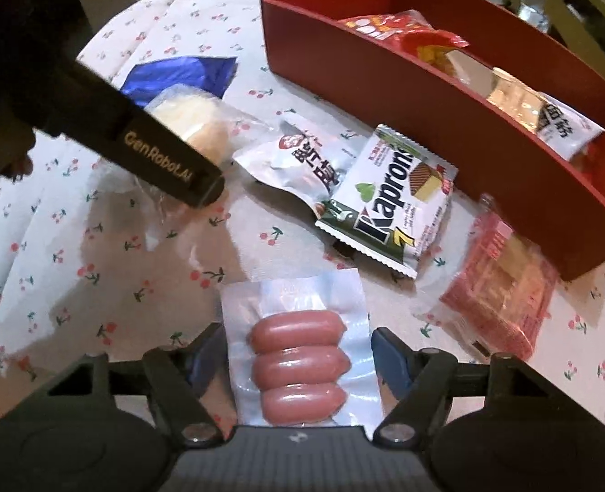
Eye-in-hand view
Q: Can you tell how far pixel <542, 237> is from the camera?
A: 17.0 centimetres
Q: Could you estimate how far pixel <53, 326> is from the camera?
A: 16.2 centimetres
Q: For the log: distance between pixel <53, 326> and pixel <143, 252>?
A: 7.7 centimetres
